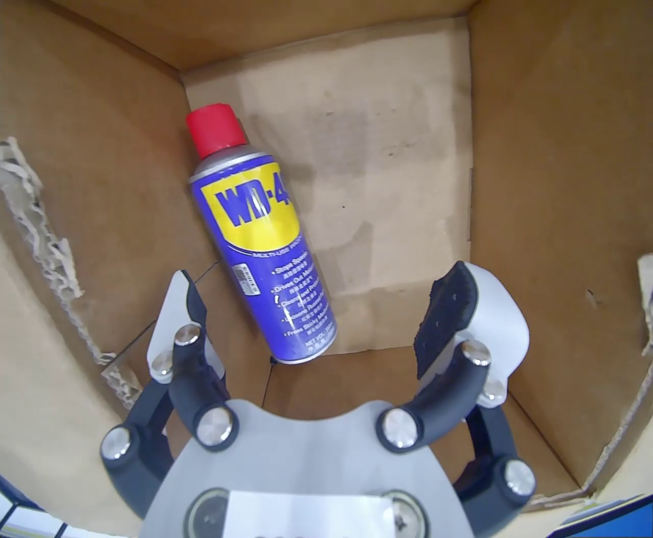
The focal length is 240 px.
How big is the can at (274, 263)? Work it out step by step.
True size ≈ 19.4 cm
Endpoints: (202, 108), (317, 355)
Apparent size = √((317 − 202)² + (355 − 108)²) = 272 px
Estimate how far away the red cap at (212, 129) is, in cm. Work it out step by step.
True size ≈ 3.1 cm
Endpoints: (192, 137), (237, 120)
Apparent size = √((237 − 192)² + (137 − 120)²) = 48 px
Depth = focal length × true size ÷ apparent size = 240 × 3.1 ÷ 48 = 15.5 cm
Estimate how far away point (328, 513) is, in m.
0.04
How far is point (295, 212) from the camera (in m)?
0.18
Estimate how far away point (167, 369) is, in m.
0.08
